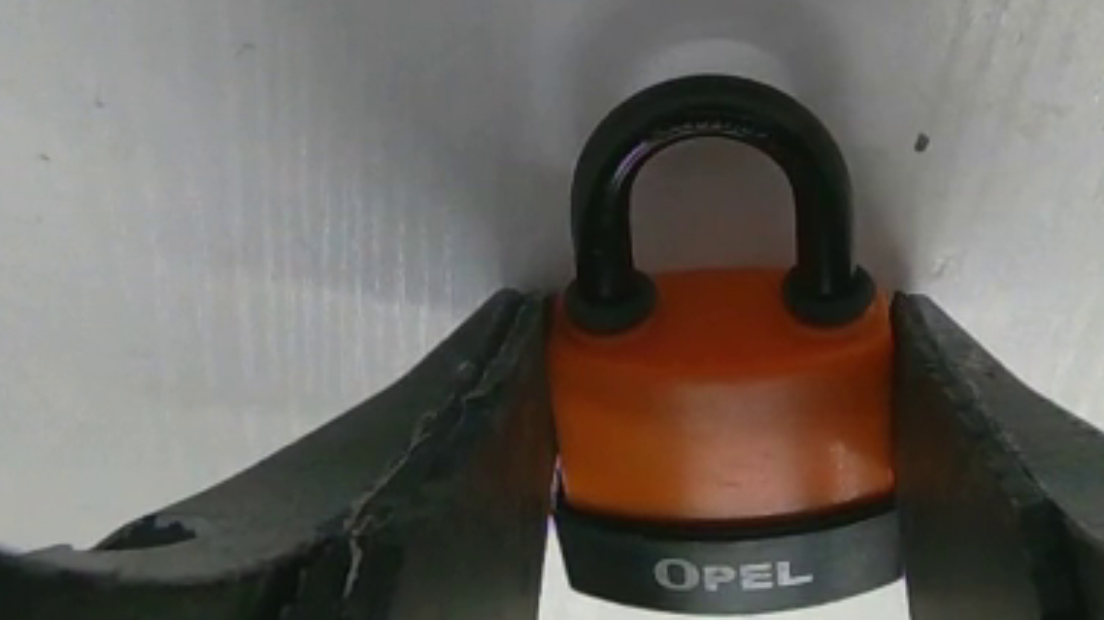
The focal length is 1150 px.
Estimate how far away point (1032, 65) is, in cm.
13.1
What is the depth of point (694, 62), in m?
0.130
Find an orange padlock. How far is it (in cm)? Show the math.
Location: (720, 397)
Edges: (712, 76), (728, 612)
Apparent span = √((728 − 712)² + (612 − 76)²) = 536 px
Physical span ≈ 6.3 cm
Depth = focal length × physical span ÷ apparent span = 1150 × 6.3 ÷ 536 = 13.5 cm
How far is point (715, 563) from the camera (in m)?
0.132
